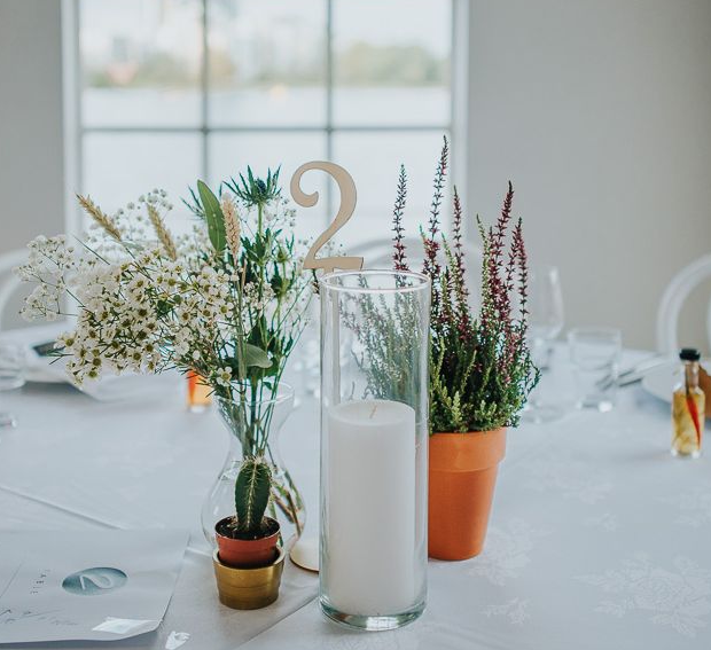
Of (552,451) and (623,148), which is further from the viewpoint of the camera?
(623,148)

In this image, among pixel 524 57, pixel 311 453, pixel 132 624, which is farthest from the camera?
pixel 524 57

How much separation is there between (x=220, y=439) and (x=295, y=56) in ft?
6.88

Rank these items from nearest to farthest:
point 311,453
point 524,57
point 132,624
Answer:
point 132,624, point 311,453, point 524,57

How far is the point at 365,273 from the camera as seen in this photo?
92 cm

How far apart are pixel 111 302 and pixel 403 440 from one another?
287 millimetres

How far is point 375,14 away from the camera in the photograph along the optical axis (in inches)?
129

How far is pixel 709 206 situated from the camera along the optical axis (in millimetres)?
3143

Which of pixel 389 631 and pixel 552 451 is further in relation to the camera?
pixel 552 451

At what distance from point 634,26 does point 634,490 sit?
217cm

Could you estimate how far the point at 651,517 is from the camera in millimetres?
1181

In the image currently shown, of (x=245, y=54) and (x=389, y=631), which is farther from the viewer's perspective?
(x=245, y=54)

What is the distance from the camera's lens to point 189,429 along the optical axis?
1515 millimetres

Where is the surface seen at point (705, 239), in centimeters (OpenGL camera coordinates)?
(107, 26, -315)

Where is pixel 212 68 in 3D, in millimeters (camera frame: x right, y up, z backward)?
(-459, 825, -3278)

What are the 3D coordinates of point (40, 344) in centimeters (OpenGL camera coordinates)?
(-57, -4, -186)

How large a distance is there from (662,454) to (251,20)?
232cm

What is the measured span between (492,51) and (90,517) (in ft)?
7.61

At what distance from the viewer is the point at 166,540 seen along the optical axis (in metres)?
1.07

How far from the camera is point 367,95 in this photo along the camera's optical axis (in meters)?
3.33

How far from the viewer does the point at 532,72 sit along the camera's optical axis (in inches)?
123

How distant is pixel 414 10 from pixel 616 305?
44.7 inches

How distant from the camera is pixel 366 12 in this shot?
3.27m
